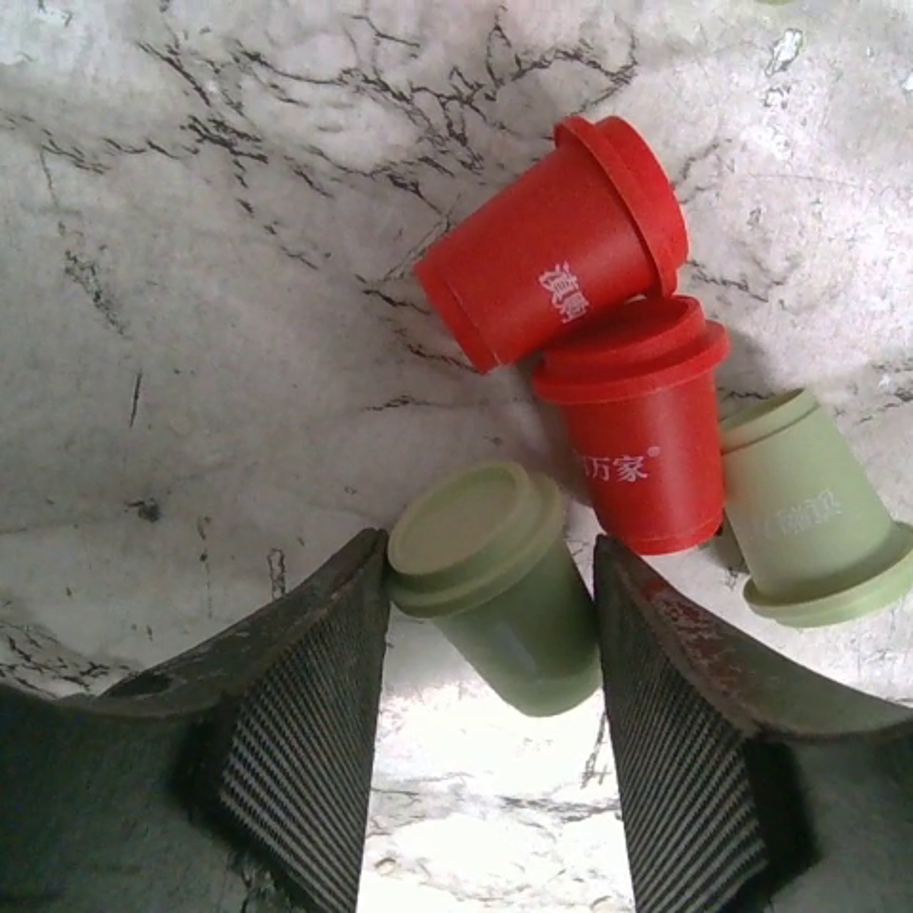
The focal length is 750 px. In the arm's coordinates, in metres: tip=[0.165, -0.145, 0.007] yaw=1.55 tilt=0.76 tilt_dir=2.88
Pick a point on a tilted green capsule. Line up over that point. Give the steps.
Tilted green capsule: at (503, 592)
Going straight down, the gripper lands at: (470, 548)
Gap right in the image ≈ 0.001 m
Gap up in the image ≈ 0.000 m
Image right, in the arm's axes = (cos(yaw), sin(yaw)) = (cos(1.55), sin(1.55)) = (0.021, 1.000)
Image up, in the arm's axes = (-sin(yaw), cos(yaw)) = (-1.000, 0.021)
Move = gap right * image right + gap up * image up = 0.001 * (0.021, 1.000) + 0.000 * (-1.000, 0.021) = (0.000, 0.001) m
Target = tip + move = (0.165, -0.145) + (0.000, 0.001) = (0.165, -0.144) m
Distance to move = sqrt(0.000^2 + 0.001^2) = 0.001 m
Already lined up (within 0.02 m)? 0.001 < 0.02, so yes
